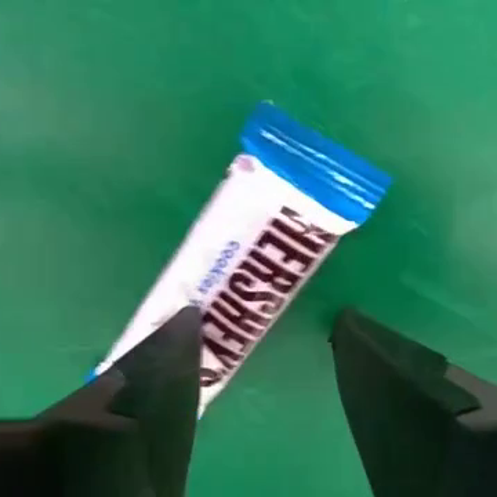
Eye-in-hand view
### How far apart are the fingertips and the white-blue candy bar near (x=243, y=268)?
Close to 0.020 m.

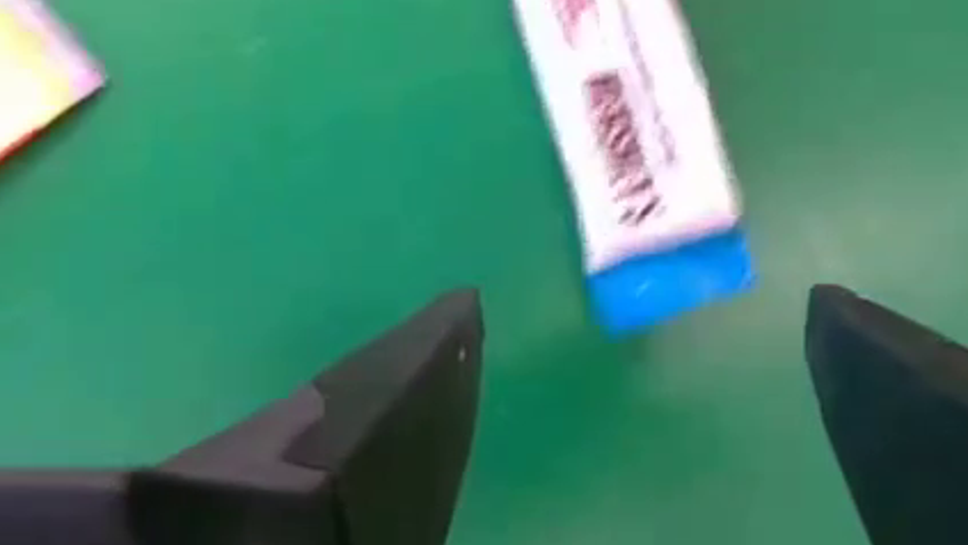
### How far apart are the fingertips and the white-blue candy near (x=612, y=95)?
Close to 0.055 m.

